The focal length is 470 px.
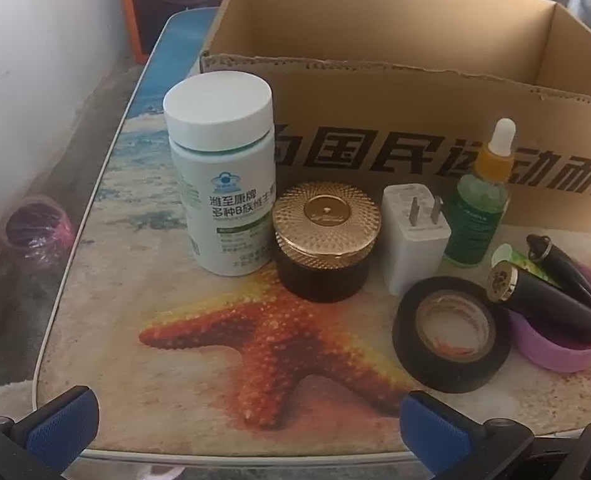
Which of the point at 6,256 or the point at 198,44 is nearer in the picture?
the point at 198,44

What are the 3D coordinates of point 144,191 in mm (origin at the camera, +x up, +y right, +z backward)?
(35, -103, -311)

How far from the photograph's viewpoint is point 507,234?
11.47 inches

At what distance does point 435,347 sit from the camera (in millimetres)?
220

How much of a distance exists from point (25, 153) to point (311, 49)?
0.837m

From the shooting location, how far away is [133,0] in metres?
1.236

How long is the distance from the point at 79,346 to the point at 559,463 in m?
0.228

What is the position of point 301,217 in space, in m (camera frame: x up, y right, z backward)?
(0.011, 0.003, -0.234)

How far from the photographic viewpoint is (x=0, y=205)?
2.866 ft

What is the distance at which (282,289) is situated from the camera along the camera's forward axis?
25.6 cm

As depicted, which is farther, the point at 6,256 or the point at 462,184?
the point at 6,256

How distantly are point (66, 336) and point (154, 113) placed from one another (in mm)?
221

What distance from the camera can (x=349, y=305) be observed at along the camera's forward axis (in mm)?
250

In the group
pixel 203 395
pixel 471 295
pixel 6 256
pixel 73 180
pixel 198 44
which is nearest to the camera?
pixel 203 395

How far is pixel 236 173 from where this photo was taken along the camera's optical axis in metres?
0.209

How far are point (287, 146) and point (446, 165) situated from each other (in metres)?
0.092

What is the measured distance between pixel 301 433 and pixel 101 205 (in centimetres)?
20.4

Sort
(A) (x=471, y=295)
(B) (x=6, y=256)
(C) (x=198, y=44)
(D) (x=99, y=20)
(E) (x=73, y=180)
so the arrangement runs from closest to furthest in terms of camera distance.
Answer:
(A) (x=471, y=295) → (C) (x=198, y=44) → (B) (x=6, y=256) → (E) (x=73, y=180) → (D) (x=99, y=20)

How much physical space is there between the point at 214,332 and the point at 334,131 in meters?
0.124

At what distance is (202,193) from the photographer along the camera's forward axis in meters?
0.217

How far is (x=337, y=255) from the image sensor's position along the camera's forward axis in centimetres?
22.3

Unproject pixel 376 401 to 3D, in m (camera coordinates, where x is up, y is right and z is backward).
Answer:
(-0.076, 0.039, -0.212)

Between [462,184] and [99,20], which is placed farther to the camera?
[99,20]
